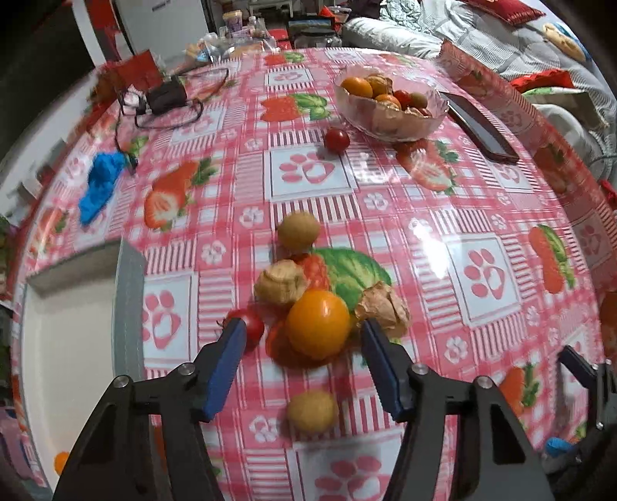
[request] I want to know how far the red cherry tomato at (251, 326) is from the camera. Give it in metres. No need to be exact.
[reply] Looks like 0.13 metres.
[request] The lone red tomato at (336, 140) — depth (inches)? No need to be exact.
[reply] About 7 inches from the camera.
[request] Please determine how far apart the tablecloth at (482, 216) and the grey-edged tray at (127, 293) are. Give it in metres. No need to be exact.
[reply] Looks like 0.30 metres.
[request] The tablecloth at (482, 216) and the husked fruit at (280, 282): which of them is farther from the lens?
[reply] The more distant is the tablecloth.
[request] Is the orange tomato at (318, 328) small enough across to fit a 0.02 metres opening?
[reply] No.
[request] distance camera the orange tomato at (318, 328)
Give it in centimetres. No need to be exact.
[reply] About 11 centimetres from the camera.
